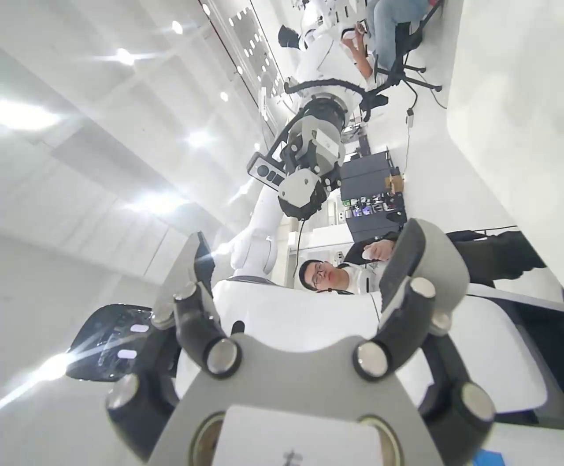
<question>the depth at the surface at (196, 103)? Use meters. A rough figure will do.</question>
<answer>roughly 4.9 m</answer>
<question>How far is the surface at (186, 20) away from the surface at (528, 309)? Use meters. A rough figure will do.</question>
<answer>roughly 7.2 m</answer>
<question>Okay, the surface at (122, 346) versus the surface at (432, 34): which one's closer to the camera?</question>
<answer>the surface at (122, 346)</answer>
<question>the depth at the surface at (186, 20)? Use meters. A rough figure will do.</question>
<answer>roughly 4.7 m</answer>
